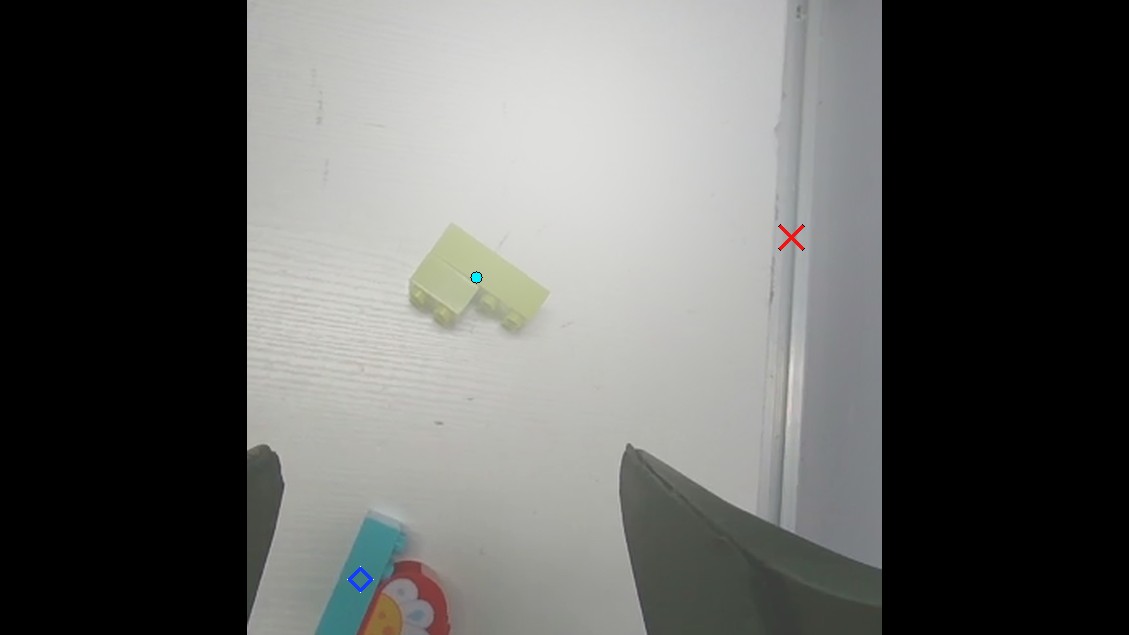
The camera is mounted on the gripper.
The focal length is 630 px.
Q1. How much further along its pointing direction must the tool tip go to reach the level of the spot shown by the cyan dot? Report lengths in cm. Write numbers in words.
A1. Seventeen centimetres

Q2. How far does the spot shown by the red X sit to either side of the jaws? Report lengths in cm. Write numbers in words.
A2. Right twenty centimetres

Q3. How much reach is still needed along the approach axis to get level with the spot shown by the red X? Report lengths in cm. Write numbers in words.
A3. Twenty-four centimetres

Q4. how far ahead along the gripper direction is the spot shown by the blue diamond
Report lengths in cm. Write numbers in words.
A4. Four centimetres

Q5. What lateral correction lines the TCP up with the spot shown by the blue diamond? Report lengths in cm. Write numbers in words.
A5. Left five centimetres

